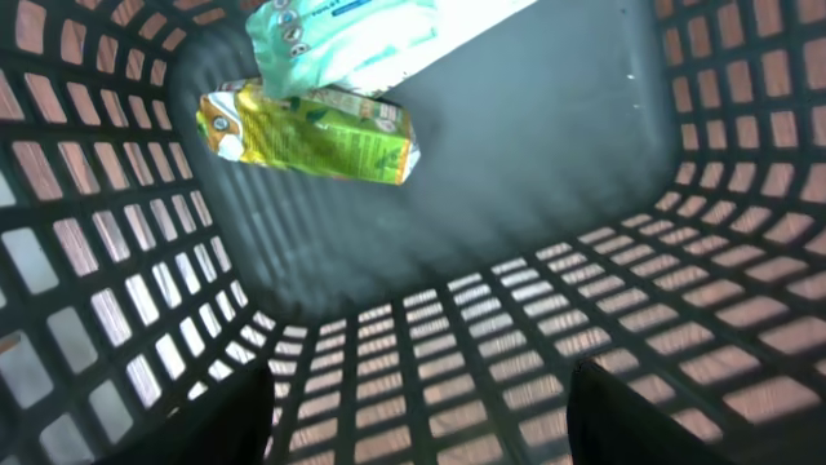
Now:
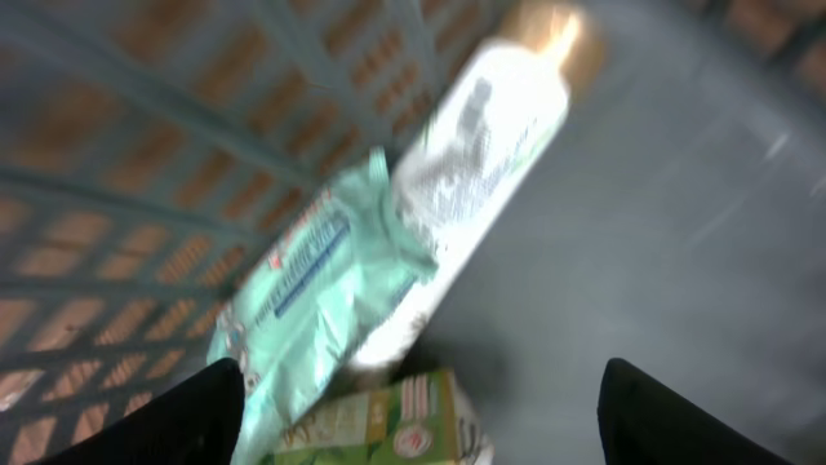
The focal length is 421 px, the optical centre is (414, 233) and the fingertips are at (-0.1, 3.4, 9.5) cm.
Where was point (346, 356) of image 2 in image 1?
[370, 61]
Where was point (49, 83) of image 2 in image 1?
out of view
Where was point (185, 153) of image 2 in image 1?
out of view
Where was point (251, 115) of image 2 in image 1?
out of view
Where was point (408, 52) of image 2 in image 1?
out of view
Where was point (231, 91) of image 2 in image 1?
out of view
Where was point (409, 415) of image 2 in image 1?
[385, 116]
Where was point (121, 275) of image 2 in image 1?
out of view
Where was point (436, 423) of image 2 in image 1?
[399, 125]
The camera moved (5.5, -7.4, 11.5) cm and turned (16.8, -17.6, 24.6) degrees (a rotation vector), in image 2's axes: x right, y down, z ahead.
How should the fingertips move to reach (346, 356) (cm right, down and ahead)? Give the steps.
Match in image 1: (370, 61)
Lens distortion: small
Without the rotation = (370, 61) rotated by (-16.8, 17.6, -24.6) degrees = (458, 195)
Parallax in y = 195 - 356 = -161 px
Pixels from centre = 195 - 233 = -38 px
Depth = (focal length × move down - pixels from centre × move ahead) / parallax = (421 × (-7.4) - (-38) × 11.5) / (-161) = (-3115.4 - (-437)) / (-161) = -2678.4 / (-161) = 16.6 cm
Right of the camera = (x - centre x) × depth / focal length = (346 - 414) × 16.6 / 421 = -2.7 cm
Down from the camera = (y - centre y) × depth / focal length = (356 - 233) × 16.6 / 421 = 4.8 cm
From the fingertips = (right, down, depth) - fingertips = (-2.7, 4.8, 16.6) - (-0.1, 3.4, 9.5) = (-2.6, 1.4, 7.1) cm
Is that point where the fingertips would close? no
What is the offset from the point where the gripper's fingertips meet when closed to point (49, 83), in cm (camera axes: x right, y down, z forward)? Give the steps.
Match in image 1: out of view, so can't triangulate
Depth ≈ 9.0 cm
Right of the camera = (x - centre x) × depth / focal length = (49 - 414) × 9.0 / 421 = -7.8 cm
Down from the camera = (y - centre y) × depth / focal length = (83 - 233) × 9.0 / 421 = -3.2 cm
From the fingertips = (right, down, depth) - fingertips = (-7.8, -3.2, 9.0) - (-0.1, 3.4, 9.5) = (-7.7, -6.6, -0.5) cm
Is that point where the fingertips would close? no
